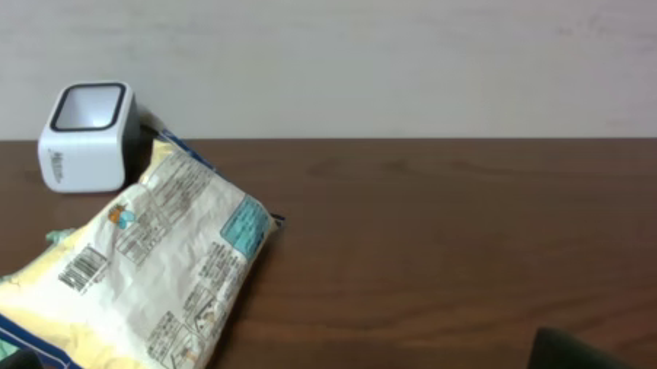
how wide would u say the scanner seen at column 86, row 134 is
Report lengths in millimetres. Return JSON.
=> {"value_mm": 105}
